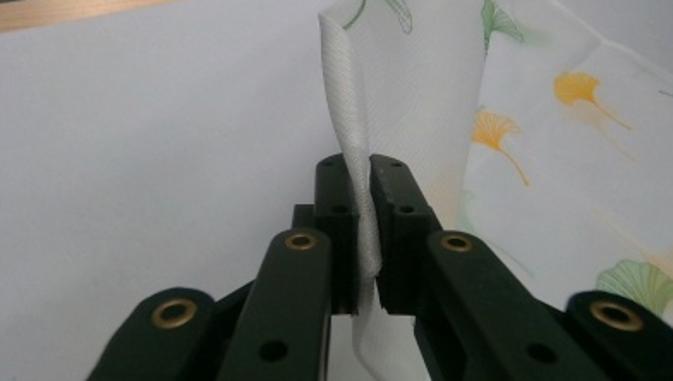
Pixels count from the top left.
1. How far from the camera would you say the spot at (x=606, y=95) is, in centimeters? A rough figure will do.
28 cm
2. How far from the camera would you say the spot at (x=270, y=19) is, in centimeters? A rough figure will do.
26 cm
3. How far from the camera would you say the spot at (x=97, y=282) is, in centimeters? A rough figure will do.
14 cm
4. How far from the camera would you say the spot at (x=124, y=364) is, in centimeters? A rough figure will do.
5 cm
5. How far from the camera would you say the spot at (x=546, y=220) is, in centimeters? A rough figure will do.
19 cm
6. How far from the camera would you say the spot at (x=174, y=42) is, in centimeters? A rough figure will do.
22 cm
